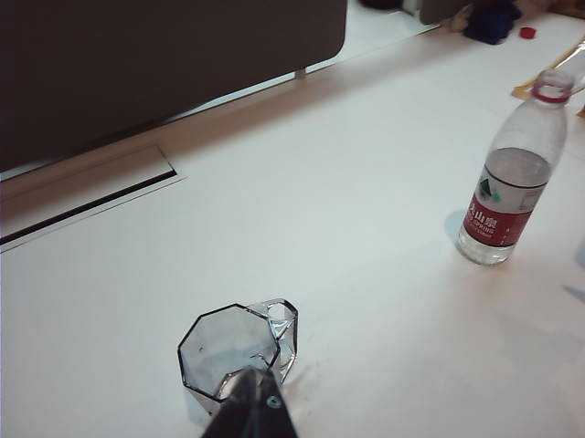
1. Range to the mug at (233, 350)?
About 39.3cm.
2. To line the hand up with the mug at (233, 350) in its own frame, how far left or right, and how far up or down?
Left by 5.6cm; down by 22.0cm.
